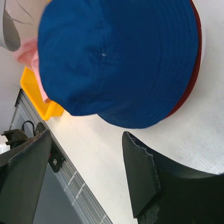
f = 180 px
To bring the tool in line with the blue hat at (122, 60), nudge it right.
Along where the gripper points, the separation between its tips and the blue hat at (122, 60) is 8.9 cm.
